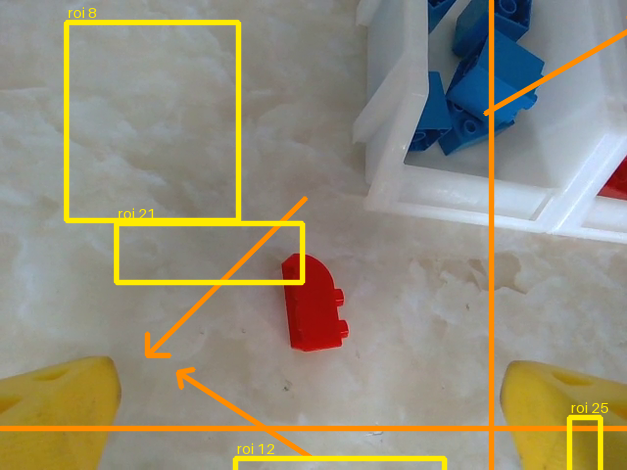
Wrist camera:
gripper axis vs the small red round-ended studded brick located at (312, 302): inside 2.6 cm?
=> no
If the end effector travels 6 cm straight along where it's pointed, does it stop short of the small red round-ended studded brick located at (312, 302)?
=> yes
